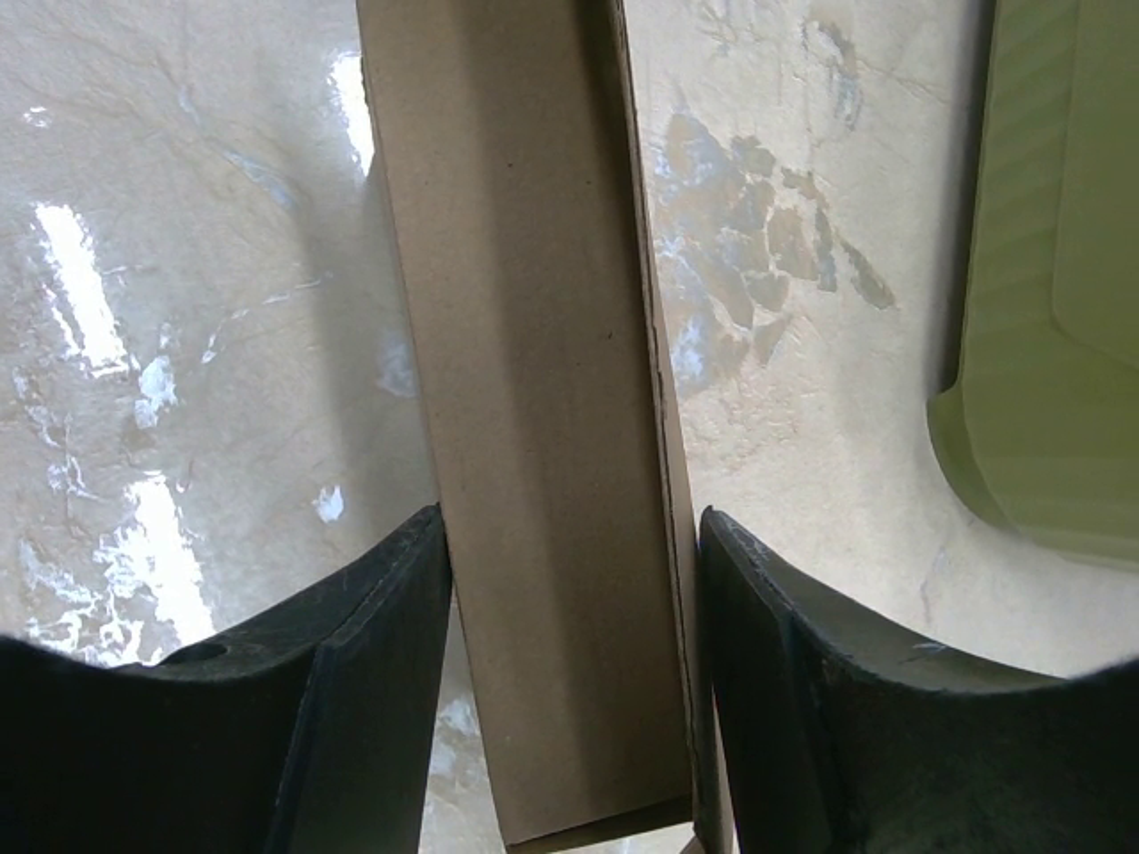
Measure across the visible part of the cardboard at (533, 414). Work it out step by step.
Actual span: about 4.7 cm
Edges: (429, 429), (672, 395)
Span in the image = sqrt((672 - 429)^2 + (429 - 395)^2) = 245 px
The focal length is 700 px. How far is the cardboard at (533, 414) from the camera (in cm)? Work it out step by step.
Distance = focal length * actual span / span in the image = 700 * 4.7 / 245 = 13.4 cm
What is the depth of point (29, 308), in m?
0.191
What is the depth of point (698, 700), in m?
0.133
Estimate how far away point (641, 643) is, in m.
0.136
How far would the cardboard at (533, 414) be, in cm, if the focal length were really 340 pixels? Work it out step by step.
Distance = focal length * actual span / span in the image = 340 * 4.7 / 245 = 6.5 cm
